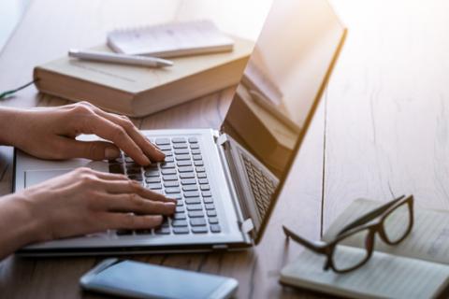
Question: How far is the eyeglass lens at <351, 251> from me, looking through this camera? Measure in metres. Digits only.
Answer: 1.45

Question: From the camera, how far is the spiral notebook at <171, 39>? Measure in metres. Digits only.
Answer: 1.99

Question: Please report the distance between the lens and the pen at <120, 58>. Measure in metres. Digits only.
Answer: 1.90

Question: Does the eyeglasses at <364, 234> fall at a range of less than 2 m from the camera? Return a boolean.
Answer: true

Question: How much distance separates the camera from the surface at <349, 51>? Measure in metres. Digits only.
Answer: 2.10

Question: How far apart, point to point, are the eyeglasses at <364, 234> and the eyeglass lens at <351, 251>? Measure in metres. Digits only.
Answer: 0.04

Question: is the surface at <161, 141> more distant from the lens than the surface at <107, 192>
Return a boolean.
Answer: true

